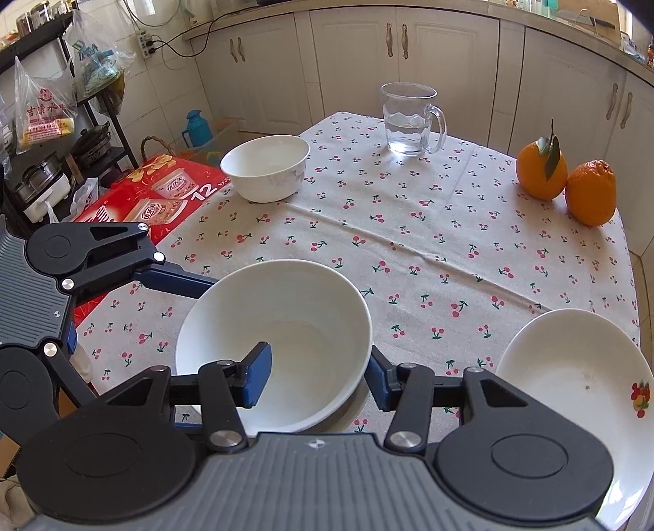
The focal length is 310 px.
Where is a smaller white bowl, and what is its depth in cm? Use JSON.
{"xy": [262, 161], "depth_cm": 38.1}
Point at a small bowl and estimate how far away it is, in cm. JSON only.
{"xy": [312, 316], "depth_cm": 17.5}
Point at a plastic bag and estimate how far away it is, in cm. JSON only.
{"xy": [110, 63], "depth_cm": 69.5}
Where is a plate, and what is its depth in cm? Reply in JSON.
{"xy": [571, 358], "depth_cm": 18.1}
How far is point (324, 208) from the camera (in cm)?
34.4
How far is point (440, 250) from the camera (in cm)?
28.6
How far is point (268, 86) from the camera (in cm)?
129.5
